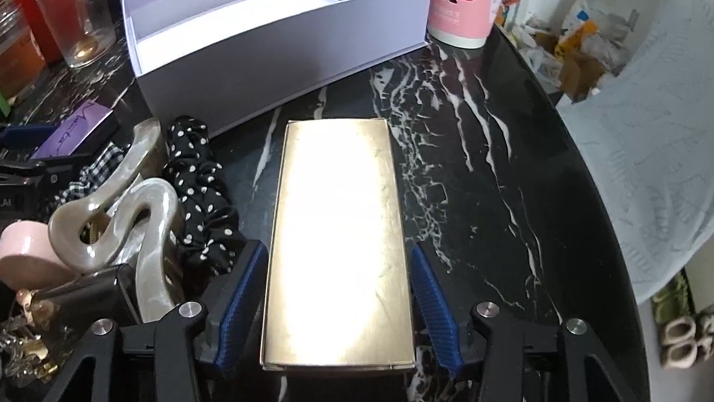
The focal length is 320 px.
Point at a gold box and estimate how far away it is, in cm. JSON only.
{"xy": [338, 249], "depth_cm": 9.7}
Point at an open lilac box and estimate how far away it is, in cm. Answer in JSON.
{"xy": [264, 37], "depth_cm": 16.2}
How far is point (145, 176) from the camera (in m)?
0.13
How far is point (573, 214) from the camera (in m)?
0.14
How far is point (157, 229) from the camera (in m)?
0.10
